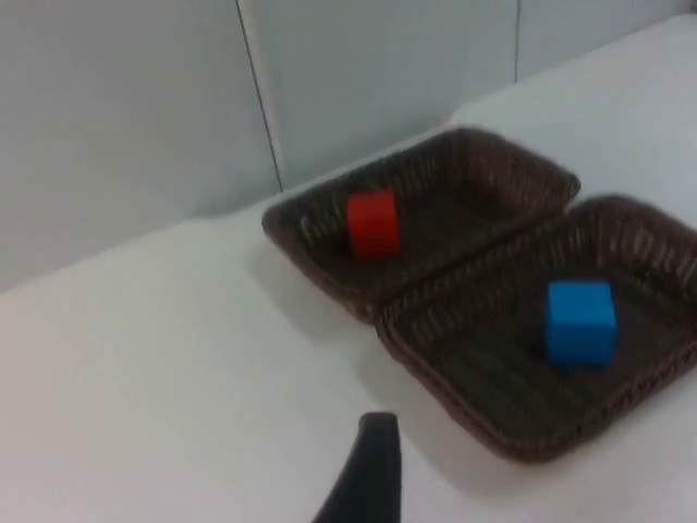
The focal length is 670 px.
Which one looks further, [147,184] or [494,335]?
[147,184]

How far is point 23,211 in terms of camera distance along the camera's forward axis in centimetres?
71.6

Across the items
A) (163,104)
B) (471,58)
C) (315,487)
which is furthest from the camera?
(471,58)

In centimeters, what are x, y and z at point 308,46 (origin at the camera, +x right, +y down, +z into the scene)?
(-5.2, -26.8, 79.1)

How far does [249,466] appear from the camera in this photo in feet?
1.736

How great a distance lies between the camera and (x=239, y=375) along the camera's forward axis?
23.92 inches

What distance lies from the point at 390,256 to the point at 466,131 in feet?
0.633

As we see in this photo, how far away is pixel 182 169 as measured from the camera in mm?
787

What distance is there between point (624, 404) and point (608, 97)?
1.974ft

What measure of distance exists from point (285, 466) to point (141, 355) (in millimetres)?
205

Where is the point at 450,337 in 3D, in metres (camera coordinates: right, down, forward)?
(0.086, 0.056, 0.590)

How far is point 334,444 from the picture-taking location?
0.536 m

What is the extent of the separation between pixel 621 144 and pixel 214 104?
497 mm

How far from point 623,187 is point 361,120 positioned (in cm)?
33.7

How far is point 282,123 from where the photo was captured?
82.5 cm

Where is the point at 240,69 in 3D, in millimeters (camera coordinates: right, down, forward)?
(-128, -232, 761)

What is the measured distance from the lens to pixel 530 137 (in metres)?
0.874

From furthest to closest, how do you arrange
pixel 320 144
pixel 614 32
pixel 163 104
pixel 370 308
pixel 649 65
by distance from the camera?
pixel 614 32 → pixel 649 65 → pixel 320 144 → pixel 163 104 → pixel 370 308

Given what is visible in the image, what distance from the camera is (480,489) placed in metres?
0.490

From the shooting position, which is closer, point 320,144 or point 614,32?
point 320,144

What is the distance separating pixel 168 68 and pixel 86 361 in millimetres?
317

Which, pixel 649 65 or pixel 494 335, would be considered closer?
pixel 494 335

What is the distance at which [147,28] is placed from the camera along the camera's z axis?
27.08 inches
